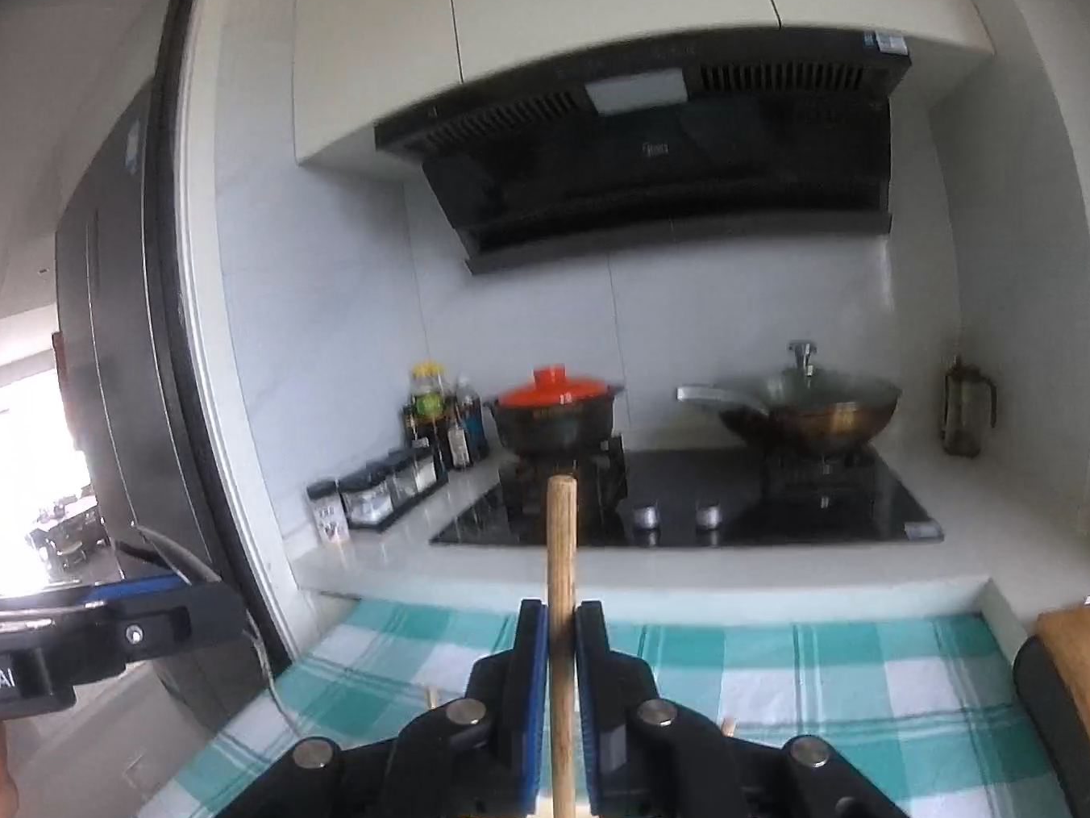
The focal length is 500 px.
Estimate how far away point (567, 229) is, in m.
0.91
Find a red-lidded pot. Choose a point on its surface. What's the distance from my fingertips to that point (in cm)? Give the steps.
Where the fingertips would meet: pixel (562, 618), depth ≈ 12.9 cm
Red-lidded pot: pixel (559, 414), depth ≈ 78.6 cm
Ahead = object depth − fingertip depth = 78.6 − 12.9 = 65.7 cm
Right of the fingertips ≈ 0.1 cm
Down from the fingertips ≈ -14.5 cm
Straight-line distance = √(ahead² + right² + down²) = √(65.7² + 0.1² + (-14.5)²) = 67.3 cm
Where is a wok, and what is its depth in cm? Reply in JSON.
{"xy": [814, 410], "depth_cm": 59.3}
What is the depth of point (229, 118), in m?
0.54
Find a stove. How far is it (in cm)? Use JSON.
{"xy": [680, 497], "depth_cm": 78.4}
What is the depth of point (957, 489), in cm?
61.9
